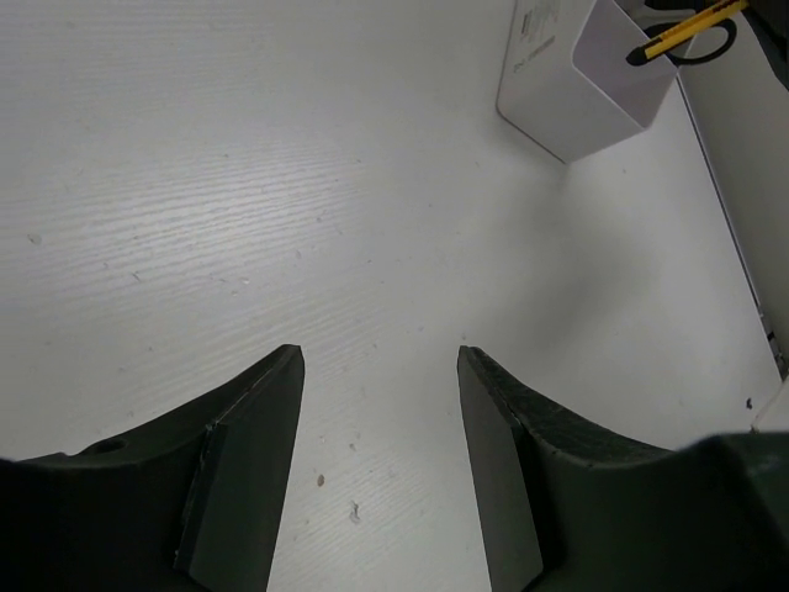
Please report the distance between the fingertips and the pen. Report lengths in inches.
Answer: 11.7 inches from the fingertips.
